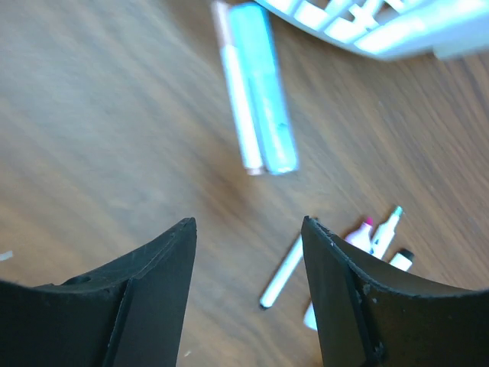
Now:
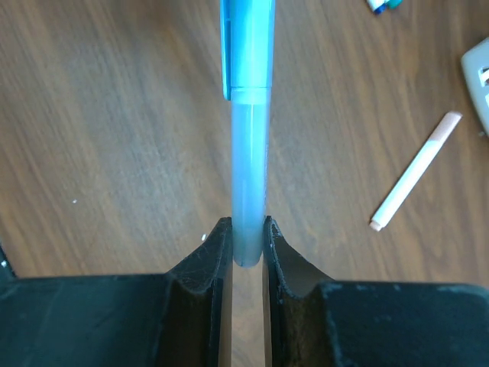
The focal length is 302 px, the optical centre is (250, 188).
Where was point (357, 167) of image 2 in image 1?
[132, 110]
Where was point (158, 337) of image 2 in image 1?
on the gripper
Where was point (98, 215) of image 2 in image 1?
out of view
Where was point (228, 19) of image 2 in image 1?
moved
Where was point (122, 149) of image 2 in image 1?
out of view
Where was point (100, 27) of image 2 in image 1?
out of view
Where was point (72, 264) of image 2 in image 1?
out of view
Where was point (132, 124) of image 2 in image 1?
out of view
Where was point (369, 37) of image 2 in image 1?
out of view
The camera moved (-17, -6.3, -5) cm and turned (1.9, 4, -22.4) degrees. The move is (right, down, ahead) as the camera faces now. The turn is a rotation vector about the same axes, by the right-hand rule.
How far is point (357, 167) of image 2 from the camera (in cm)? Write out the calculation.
Same point in image 1: (132, 110)
Lens distortion: small
Corrected for the turn = (132, 110) rotated by (-1.9, -4, 22.4) degrees = (147, 75)
Disparity in x = 147 - 357 = -210 px
Pixels from centre = 147 - 250 = -103 px
Depth = (focal length * move right - pixels from centre * move ahead) / disparity = (302 * (-17) - (-103) * (-5)) / (-210) = (-5134 - 515) / (-210) = -5649 / (-210) = 26.9 cm
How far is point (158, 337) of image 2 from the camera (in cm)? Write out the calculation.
Same point in image 1: it moves with the camera, so can't triangulate
Estimated depth: about 3.7 cm
